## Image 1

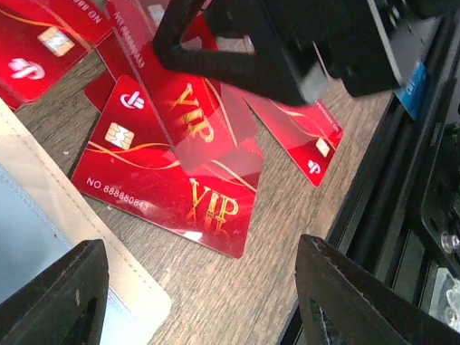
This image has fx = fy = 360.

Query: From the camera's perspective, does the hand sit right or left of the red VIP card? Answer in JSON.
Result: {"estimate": "right"}
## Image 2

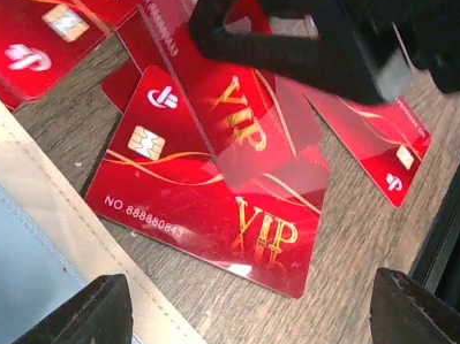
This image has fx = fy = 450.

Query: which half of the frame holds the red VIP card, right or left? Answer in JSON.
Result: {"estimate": "left"}
